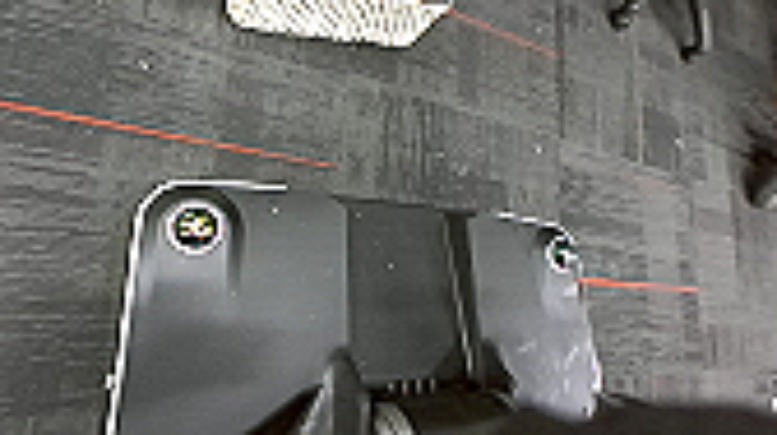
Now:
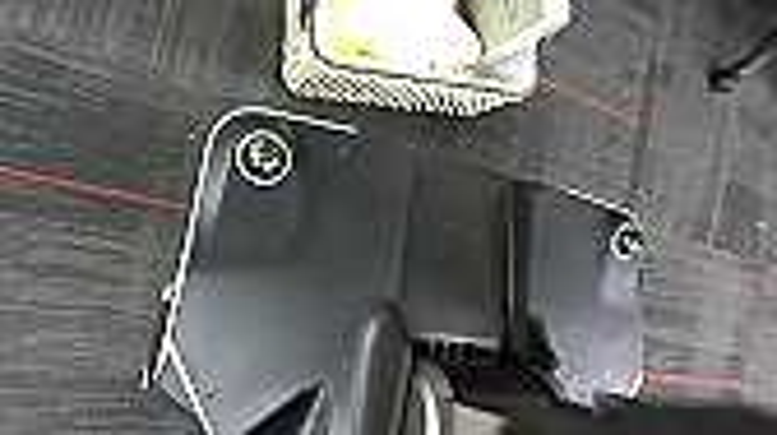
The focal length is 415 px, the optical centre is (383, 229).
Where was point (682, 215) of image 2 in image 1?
[609, 135]
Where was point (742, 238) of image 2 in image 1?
[665, 155]
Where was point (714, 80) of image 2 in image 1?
[613, 20]
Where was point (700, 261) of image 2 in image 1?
[635, 177]
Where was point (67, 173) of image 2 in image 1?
[25, 99]
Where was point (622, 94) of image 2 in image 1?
[536, 32]
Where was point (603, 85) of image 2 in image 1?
[519, 23]
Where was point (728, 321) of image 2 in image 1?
[670, 232]
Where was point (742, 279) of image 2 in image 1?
[674, 193]
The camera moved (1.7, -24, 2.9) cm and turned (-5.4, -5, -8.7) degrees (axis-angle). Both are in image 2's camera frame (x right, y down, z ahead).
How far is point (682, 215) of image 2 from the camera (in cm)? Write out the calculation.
Same point in image 1: (609, 135)
Lens distortion: small
With the camera's turn undone = (609, 135) rotated by (5.4, 5, 8.7) degrees = (680, 128)
Shift in y = 128 - 215 = -87 px
Pixels from centre = 128 - 229 = -101 px
Depth = (focal length × move down - pixels from centre × move ahead) / shift = (415 × (-24) - (-101) × 2.9) / (-87) = (-9960 - (-292.9)) / (-87) = -9667.1 / (-87) = 111.1 cm
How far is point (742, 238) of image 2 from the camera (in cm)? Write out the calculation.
Same point in image 1: (665, 155)
Lens distortion: small
With the camera's turn undone = (665, 155) rotated by (5.4, 5, 8.7) degrees = (739, 158)
Shift in y = 158 - 238 = -80 px
Pixels from centre = 158 - 229 = -71 px
Depth = (focal length × move down - pixels from centre × move ahead) / shift = (415 × (-24) - (-71) × 2.9) / (-80) = (-9960 - (-205.9)) / (-80) = -9754.1 / (-80) = 121.9 cm
